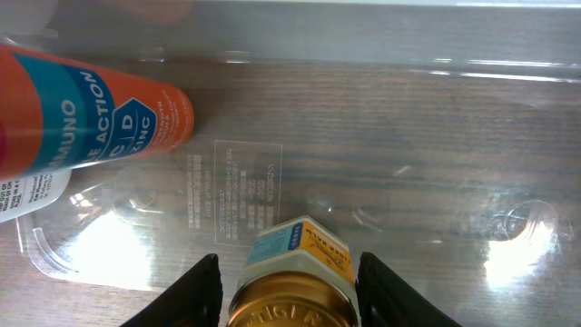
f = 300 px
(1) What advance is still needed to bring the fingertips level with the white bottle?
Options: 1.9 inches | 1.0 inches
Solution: 1.0 inches
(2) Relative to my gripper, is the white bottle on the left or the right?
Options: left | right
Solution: left
